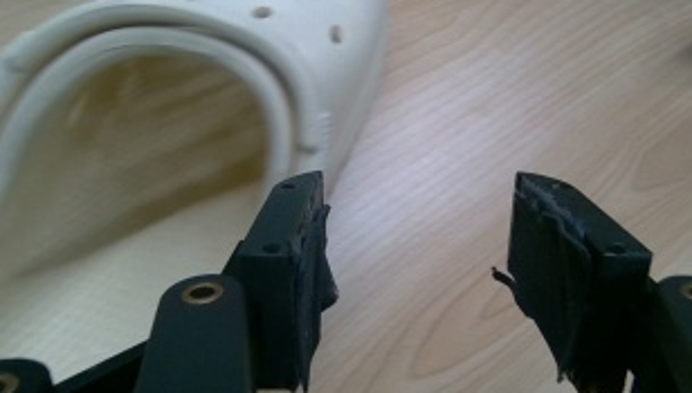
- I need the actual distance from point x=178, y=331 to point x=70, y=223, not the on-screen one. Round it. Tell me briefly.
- Straight-line distance, point x=178, y=331 to point x=70, y=223: 0.15 metres.
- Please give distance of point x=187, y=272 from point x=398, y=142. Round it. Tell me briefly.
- Point x=398, y=142 lies at a distance from point x=187, y=272 of about 0.11 metres.
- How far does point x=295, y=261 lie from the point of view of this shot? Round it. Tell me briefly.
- Measured from the camera, point x=295, y=261 is 0.07 metres away.
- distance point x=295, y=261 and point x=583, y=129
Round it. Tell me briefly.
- Point x=295, y=261 and point x=583, y=129 are 0.22 metres apart.
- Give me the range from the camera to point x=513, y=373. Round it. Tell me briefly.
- The range from the camera to point x=513, y=373 is 0.19 metres.
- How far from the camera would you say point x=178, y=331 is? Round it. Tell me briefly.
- Point x=178, y=331 lies at roughly 0.06 metres from the camera.
